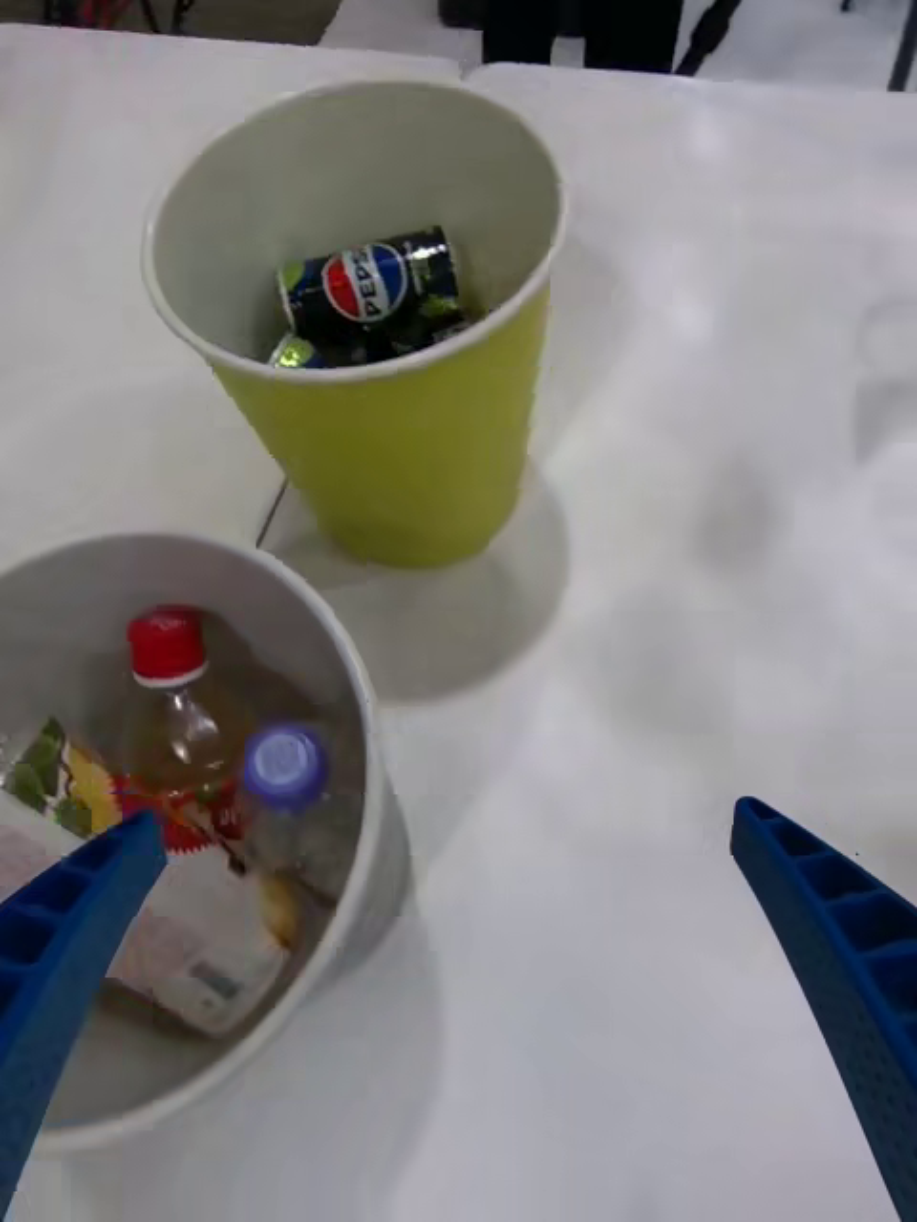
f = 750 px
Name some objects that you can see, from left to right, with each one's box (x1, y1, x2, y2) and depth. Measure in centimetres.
plastic bottle red cap: [128, 605, 206, 687]; 32.7 cm
yellow-green bucket: [143, 82, 565, 567]; 39.2 cm
plastic bottle purple cap: [243, 726, 329, 813]; 27.6 cm
black Pepsi can: [277, 227, 466, 361]; 44.2 cm

